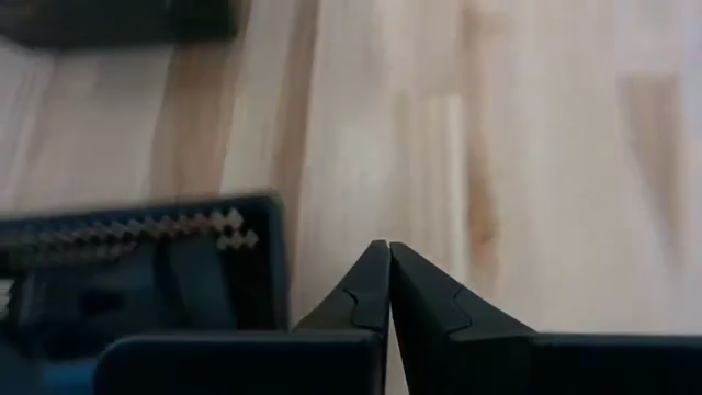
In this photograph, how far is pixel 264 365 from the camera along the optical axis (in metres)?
0.036

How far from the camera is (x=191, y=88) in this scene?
210 mm

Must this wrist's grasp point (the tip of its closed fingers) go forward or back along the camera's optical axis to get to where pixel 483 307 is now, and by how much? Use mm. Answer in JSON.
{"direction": "back", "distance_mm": 43}

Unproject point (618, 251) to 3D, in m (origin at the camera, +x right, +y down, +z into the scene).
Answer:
(0.137, 0.027, 0.181)

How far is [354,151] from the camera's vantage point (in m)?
0.198

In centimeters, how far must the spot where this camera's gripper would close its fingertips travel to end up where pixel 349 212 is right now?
8.1

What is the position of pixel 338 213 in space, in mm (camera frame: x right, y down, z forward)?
(-8, 7, 189)

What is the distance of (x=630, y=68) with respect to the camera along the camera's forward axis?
0.209m

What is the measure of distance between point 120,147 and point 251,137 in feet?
0.247

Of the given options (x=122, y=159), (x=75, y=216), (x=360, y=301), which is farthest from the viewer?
(x=122, y=159)

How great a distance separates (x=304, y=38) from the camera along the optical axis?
218 mm

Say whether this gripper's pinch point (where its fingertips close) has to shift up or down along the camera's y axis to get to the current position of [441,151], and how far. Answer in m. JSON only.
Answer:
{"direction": "up", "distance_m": 0.046}

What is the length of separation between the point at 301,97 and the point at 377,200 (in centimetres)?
7.6

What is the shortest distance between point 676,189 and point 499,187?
9.5cm

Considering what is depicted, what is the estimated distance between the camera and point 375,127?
202mm

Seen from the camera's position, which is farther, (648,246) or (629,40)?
(629,40)

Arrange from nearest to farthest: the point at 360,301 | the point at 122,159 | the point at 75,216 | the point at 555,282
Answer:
the point at 360,301 < the point at 75,216 < the point at 555,282 < the point at 122,159

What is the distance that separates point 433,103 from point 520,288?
0.110 metres

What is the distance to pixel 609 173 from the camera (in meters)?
0.192

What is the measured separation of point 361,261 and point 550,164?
0.153m

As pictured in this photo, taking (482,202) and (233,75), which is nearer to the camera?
(482,202)

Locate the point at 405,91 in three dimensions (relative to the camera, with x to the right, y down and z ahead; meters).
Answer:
(0.030, -0.064, 0.207)

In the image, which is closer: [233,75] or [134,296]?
[134,296]

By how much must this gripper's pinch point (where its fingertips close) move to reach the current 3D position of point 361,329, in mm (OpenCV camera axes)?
(-9, 2, -51)

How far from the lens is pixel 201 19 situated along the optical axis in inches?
8.41

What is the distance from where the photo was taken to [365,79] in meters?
0.210

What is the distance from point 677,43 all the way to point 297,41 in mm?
231
